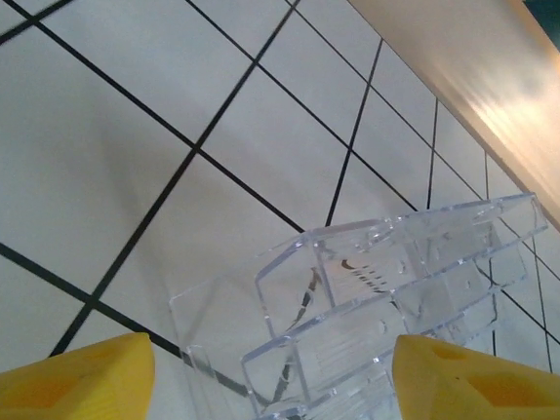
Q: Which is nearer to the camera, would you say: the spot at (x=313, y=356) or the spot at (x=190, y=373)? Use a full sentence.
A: Of the spot at (x=313, y=356) and the spot at (x=190, y=373), nearest the camera position is the spot at (x=190, y=373).
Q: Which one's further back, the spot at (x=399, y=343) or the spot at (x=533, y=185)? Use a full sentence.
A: Between the spot at (x=399, y=343) and the spot at (x=533, y=185), the greater distance from the camera belongs to the spot at (x=533, y=185).
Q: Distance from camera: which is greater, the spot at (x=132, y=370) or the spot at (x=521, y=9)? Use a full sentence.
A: Of the pair the spot at (x=132, y=370) and the spot at (x=521, y=9), the one farther out is the spot at (x=521, y=9).
